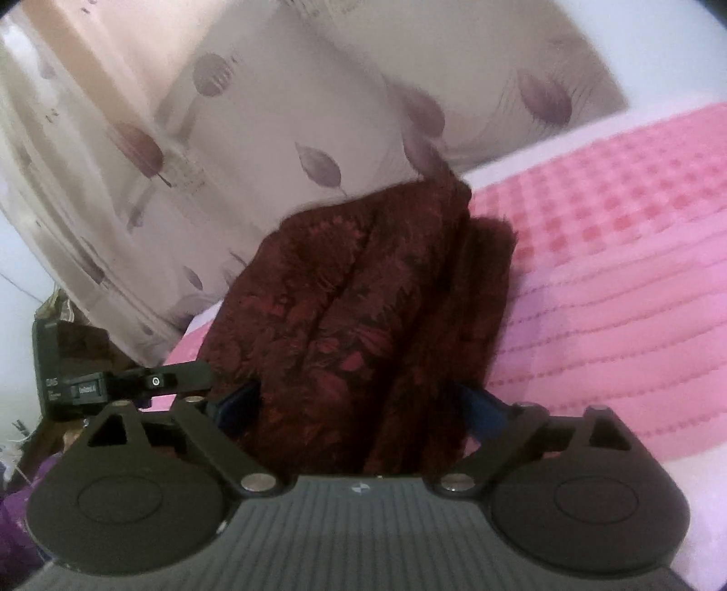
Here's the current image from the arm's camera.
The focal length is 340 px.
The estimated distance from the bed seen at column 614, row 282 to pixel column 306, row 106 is forty-two centimetres.
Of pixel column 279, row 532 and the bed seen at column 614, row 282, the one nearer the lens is pixel column 279, row 532.
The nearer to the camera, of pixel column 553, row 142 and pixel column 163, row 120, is pixel column 553, row 142.
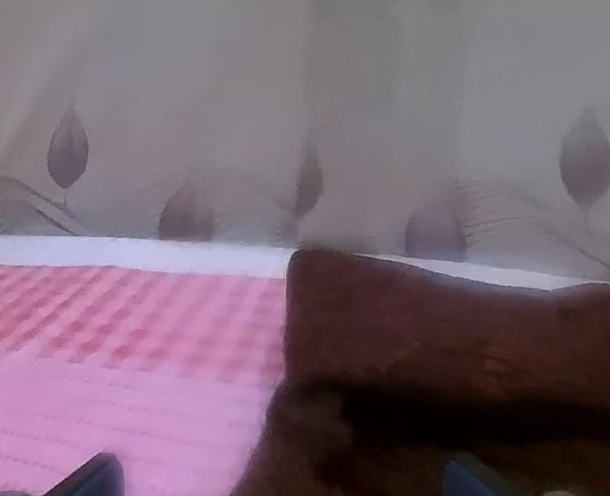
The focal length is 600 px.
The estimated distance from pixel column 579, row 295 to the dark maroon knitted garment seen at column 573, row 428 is twelve centimetres.
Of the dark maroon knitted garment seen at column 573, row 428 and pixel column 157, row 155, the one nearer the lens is the dark maroon knitted garment seen at column 573, row 428.
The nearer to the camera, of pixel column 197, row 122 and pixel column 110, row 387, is pixel column 110, row 387.
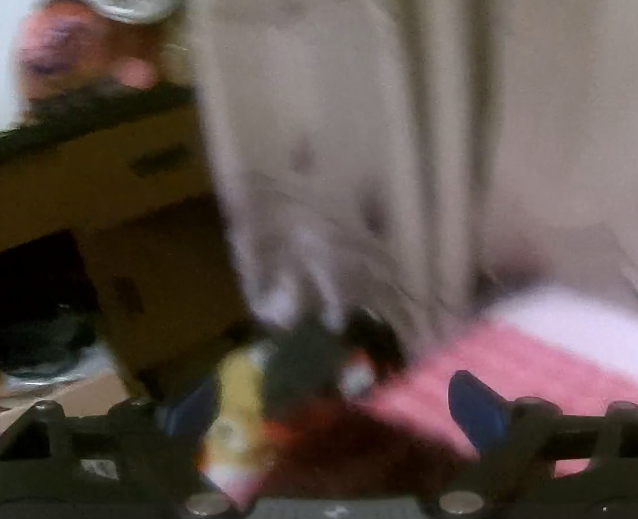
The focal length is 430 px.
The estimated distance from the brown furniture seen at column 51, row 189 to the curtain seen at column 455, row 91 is fifty-seven centimetres.
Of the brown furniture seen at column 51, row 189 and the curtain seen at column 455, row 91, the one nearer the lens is the curtain.
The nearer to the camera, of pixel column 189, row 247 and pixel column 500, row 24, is pixel column 500, row 24.
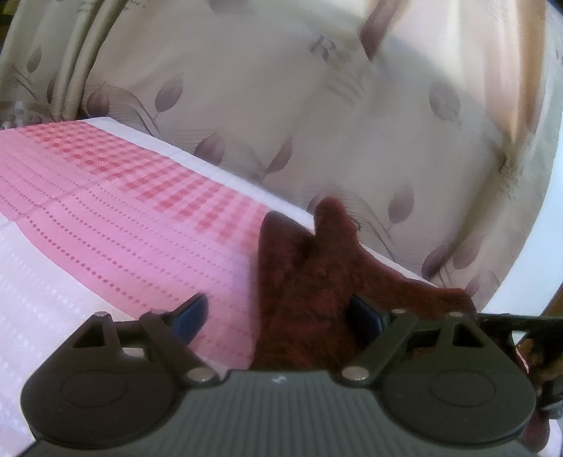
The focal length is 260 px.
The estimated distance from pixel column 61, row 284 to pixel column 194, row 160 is thirty-six centimetres.
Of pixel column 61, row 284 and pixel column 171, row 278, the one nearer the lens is pixel column 61, row 284.
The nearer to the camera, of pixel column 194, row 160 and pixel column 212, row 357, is pixel column 212, row 357.
